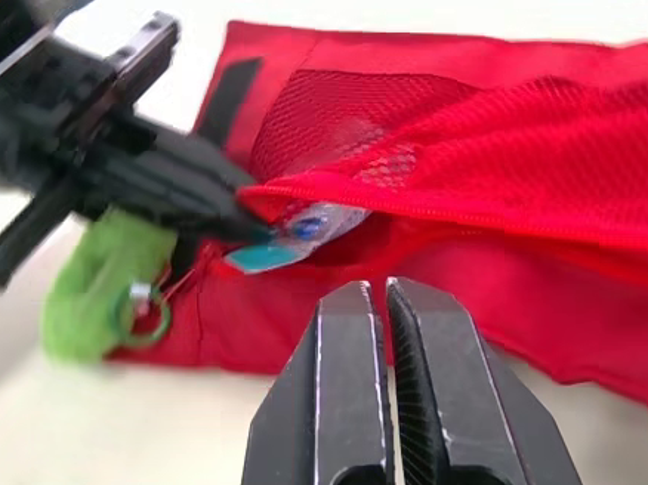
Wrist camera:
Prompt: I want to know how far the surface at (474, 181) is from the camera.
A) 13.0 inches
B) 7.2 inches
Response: B) 7.2 inches

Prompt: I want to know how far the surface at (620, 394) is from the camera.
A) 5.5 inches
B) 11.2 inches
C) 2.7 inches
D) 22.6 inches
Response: A) 5.5 inches

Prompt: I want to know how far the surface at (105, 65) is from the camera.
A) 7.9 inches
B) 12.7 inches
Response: A) 7.9 inches

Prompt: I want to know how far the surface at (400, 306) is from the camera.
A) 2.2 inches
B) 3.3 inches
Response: B) 3.3 inches

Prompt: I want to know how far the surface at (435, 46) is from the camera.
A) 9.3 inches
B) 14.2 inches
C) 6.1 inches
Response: A) 9.3 inches

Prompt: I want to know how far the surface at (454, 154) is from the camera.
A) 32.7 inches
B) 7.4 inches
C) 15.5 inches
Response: B) 7.4 inches

